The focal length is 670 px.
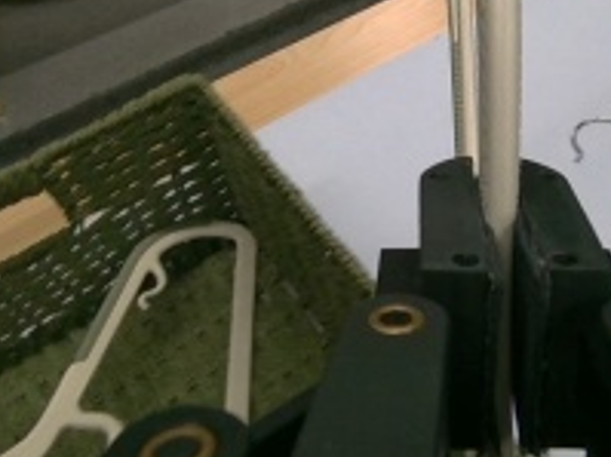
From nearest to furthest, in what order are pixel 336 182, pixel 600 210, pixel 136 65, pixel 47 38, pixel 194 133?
pixel 194 133
pixel 600 210
pixel 336 182
pixel 136 65
pixel 47 38

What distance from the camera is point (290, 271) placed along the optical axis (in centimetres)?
37.9

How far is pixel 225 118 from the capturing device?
33.4 cm

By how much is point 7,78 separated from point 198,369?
138.7cm

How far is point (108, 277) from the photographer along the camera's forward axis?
0.410 metres

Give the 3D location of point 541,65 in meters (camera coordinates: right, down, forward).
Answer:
(0.186, -0.128, 0.496)

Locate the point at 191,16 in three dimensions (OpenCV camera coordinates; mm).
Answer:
(-269, -512, 1628)

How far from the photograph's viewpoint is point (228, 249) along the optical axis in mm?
427

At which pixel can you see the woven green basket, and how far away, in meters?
(148, 154), 0.368 meters

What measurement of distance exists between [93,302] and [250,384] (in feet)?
0.367

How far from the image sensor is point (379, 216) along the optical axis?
42.9 centimetres

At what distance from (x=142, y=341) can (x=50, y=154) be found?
0.388 ft

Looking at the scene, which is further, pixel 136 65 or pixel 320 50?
pixel 136 65

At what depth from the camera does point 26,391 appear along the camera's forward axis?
390 mm

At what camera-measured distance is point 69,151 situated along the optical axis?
0.341 meters

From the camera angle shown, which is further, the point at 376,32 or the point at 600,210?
the point at 376,32

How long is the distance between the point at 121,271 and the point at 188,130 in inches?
3.28

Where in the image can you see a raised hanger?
(495, 38)

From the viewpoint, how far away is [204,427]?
0.063 m
